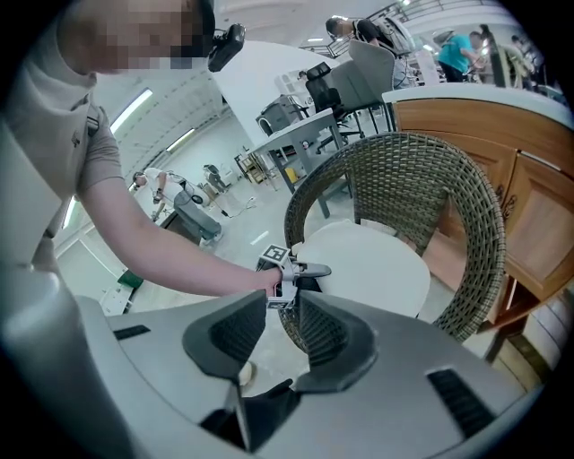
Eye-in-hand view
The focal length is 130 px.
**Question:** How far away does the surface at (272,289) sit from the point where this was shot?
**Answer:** 30.0 centimetres.

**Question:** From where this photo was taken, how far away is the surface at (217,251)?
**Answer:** 173.2 centimetres.

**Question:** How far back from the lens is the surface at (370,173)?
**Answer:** 33.5 centimetres.

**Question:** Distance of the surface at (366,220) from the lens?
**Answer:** 43.7 centimetres.

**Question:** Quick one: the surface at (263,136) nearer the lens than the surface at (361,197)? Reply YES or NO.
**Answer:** NO.

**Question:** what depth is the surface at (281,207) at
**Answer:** 173.5 centimetres.

